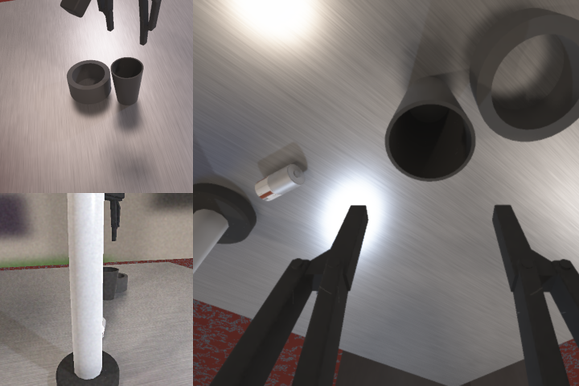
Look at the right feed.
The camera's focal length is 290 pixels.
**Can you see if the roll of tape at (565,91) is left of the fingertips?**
no

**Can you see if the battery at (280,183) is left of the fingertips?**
yes

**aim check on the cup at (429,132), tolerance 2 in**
yes

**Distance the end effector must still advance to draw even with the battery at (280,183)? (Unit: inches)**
6 in

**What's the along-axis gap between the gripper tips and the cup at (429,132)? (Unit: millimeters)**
148 mm

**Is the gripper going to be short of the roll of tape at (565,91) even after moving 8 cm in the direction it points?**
yes

